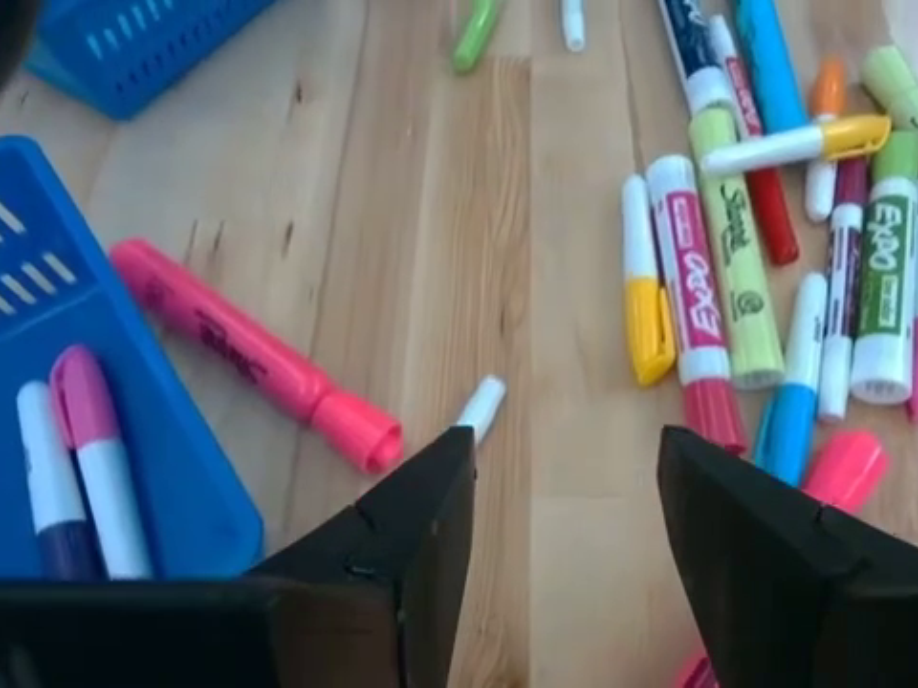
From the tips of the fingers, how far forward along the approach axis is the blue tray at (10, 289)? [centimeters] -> 10.3 centimeters
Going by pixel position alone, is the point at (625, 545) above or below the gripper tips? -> Below
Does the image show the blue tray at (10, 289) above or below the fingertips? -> Above
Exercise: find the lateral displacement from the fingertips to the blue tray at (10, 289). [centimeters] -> Left by 18.0 centimeters
